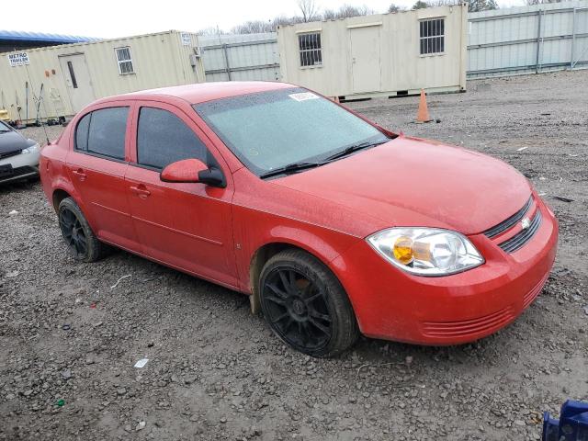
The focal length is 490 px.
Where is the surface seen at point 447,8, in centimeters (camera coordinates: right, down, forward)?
(496, -682, 1585)

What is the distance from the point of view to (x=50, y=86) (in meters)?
19.5

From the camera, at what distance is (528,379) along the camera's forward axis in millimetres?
2744

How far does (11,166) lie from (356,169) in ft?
25.4

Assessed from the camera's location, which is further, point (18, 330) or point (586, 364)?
point (18, 330)

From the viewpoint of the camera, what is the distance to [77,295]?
14.5 ft

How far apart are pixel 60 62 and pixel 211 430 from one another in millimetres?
19908

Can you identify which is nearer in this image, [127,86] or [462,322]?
[462,322]

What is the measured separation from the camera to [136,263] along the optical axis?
4.97 metres

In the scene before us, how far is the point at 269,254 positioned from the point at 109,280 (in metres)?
2.10

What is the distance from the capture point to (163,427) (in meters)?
2.71

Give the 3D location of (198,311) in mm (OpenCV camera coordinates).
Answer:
(-752, 723, 3891)

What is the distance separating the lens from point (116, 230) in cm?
444

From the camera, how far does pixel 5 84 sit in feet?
66.5

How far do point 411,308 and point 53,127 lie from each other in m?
20.2

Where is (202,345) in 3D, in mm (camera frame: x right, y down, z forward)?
(-637, 874, 3432)

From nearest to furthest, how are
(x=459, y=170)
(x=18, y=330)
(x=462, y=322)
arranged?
(x=462, y=322) → (x=459, y=170) → (x=18, y=330)

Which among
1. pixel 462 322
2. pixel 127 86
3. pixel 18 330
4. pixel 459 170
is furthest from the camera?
pixel 127 86

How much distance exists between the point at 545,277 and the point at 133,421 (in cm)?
255

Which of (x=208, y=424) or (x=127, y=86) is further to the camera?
(x=127, y=86)

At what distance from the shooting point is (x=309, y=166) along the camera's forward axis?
3262 millimetres

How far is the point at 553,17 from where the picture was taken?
1981 centimetres

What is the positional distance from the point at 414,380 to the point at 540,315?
110cm
